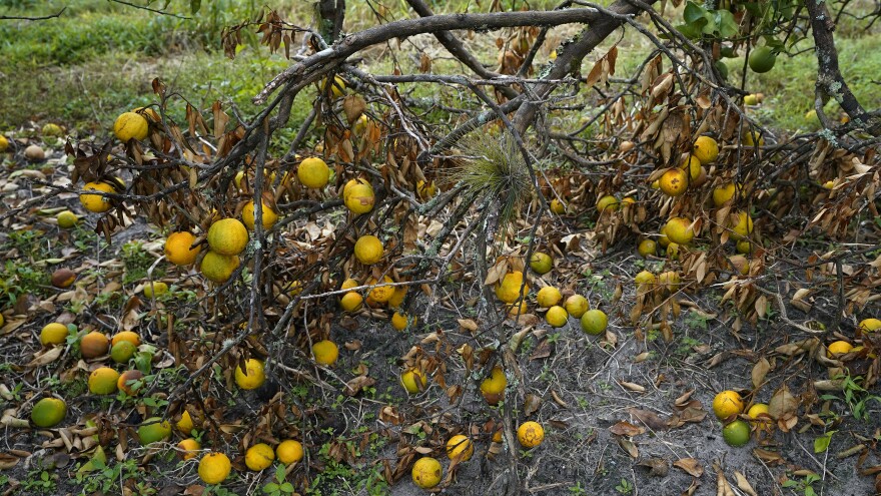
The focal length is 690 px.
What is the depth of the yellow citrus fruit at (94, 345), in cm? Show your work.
Opposite edges: (79, 345), (109, 345)
Real size: about 14.0 cm
Size in the image = 109 - 79 = 30 px
Distance from the camera = focal length * real size / size in the image = 690 * 14.0 / 30 = 322.0 cm
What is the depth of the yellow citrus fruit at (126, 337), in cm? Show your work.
Opposite edges: (111, 339), (140, 340)
Real size: about 13.7 cm
Size in the image = sqrt((140 - 111)^2 + (340 - 339)^2) = 29 px
Distance from the camera = focal length * real size / size in the image = 690 * 13.7 / 29 = 326.0 cm
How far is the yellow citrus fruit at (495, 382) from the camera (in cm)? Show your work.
Opposite edges: (505, 374), (484, 399)
Real size: about 11.2 cm
Size in the image = sqrt((505 - 484)^2 + (399 - 374)^2) = 33 px
Distance from the camera = focal length * real size / size in the image = 690 * 11.2 / 33 = 234.2 cm
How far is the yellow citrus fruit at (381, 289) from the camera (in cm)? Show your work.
Opposite edges: (369, 301), (392, 279)
Real size: about 12.7 cm
Size in the image = sqrt((392 - 369)^2 + (301 - 279)^2) = 32 px
Distance from the camera = focal length * real size / size in the image = 690 * 12.7 / 32 = 273.8 cm
